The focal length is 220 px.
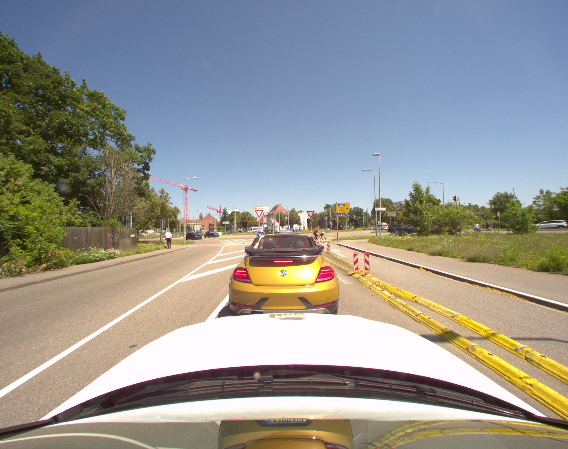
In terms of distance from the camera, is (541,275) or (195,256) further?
(195,256)

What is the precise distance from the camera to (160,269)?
391 inches

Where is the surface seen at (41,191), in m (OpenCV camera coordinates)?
(-13.31, -1.80, 12.42)

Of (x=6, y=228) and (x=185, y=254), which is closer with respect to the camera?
(x=6, y=228)

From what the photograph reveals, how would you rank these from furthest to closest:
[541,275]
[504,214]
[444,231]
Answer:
[504,214]
[444,231]
[541,275]

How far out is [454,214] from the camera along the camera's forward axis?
74.3 ft

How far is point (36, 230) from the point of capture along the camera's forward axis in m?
10.3

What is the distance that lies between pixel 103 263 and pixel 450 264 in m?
16.0

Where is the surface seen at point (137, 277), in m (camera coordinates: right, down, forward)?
(-5.34, 1.90, 8.18)

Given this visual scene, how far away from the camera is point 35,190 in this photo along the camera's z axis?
40.2 feet

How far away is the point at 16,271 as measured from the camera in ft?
28.9

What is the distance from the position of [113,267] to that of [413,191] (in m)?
26.4

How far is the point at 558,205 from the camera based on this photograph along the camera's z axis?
4388cm

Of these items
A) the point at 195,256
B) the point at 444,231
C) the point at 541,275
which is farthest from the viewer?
the point at 444,231

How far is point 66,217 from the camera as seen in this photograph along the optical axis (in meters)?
12.9

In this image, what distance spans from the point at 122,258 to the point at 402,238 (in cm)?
2124

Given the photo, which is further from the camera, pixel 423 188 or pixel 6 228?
pixel 423 188

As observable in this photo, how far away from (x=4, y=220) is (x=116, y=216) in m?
8.46

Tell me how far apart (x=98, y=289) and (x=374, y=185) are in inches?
1293

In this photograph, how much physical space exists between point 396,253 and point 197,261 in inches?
415

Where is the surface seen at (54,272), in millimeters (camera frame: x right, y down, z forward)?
(-9801, 2029, 9587)

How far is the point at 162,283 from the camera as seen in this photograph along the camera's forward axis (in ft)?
22.6

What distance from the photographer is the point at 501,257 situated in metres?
7.97
